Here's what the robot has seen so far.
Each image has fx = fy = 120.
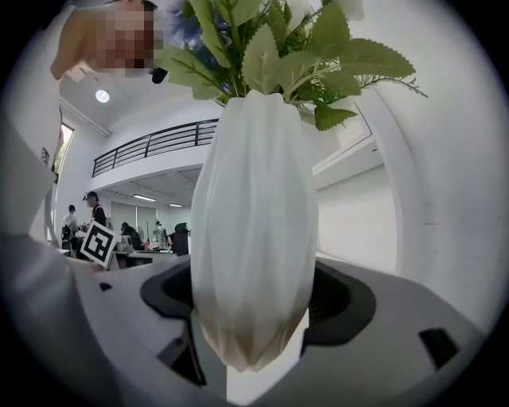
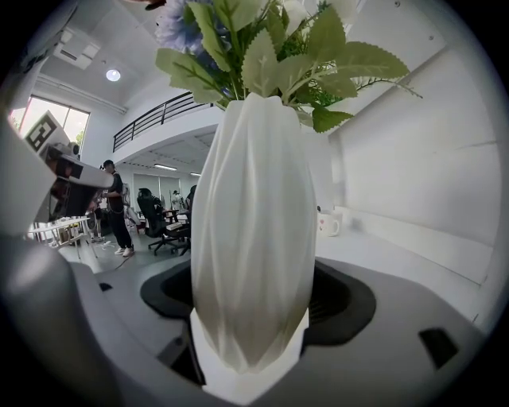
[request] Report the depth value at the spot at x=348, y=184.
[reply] about 57.8 centimetres
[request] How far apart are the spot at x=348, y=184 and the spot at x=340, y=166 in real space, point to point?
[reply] about 13.4 centimetres
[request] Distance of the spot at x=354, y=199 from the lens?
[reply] about 51.9 centimetres
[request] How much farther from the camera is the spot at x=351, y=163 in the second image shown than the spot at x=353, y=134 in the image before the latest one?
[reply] 12.8 centimetres
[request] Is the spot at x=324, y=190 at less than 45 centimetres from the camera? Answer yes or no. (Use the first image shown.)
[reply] no
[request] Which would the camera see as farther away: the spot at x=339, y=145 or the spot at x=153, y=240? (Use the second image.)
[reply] the spot at x=153, y=240
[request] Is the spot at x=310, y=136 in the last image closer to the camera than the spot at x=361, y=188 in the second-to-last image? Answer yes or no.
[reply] no
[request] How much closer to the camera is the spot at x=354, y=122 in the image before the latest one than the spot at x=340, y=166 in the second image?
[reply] 26.3 centimetres
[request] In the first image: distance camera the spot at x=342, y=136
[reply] about 46.7 centimetres
